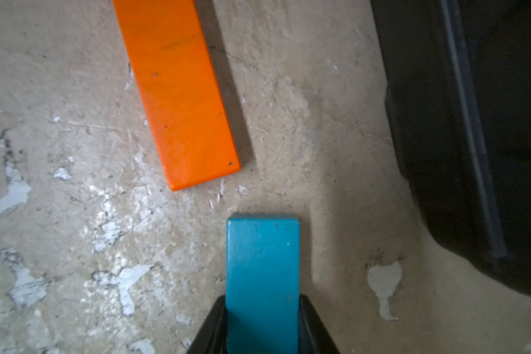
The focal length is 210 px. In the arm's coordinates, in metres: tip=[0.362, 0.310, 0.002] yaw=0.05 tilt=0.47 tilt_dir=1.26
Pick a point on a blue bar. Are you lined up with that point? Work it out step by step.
Blue bar: pixel (261, 259)
Spot straight below the gripper: (260, 308)
Offset right in the image ≈ -0.002 m
Offset up in the image ≈ 0.024 m
Image right, in the arm's axes = (cos(yaw), sin(yaw)) = (cos(0.05), sin(0.05)) = (0.999, 0.050)
Image up, in the arm's axes = (-sin(yaw), cos(yaw)) = (-0.050, 0.999)
Move = offset right · image right + offset up · image up = -0.002 · (0.999, 0.050) + 0.024 · (-0.050, 0.999) = (-0.003, 0.024) m
New position = tip + move = (0.362, 0.310) + (-0.003, 0.024) = (0.359, 0.334) m
Distance to move = √((-0.003)² + 0.024²) = 0.024 m
Lined up (within 0.02 m)? 0.024 ≥ 0.02, so no
